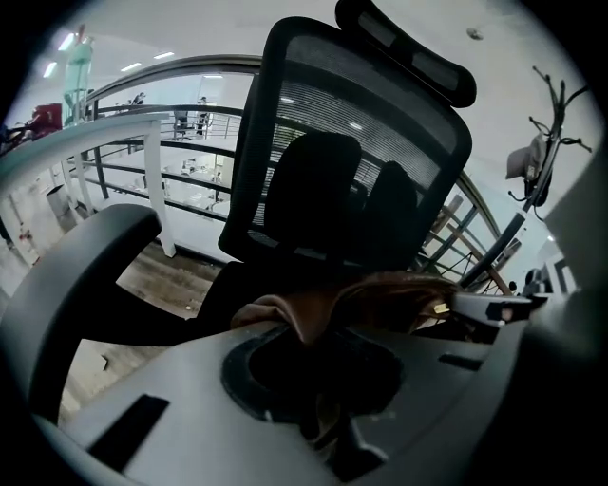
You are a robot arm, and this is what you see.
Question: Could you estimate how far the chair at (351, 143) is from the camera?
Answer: 209 mm

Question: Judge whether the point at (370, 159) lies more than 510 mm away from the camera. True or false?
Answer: False

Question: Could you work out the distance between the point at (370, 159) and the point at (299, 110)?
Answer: 146 mm

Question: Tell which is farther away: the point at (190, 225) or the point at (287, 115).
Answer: The point at (190, 225)

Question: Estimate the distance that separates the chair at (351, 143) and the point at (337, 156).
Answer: 35 mm

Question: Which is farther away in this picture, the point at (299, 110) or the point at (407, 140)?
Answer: The point at (407, 140)

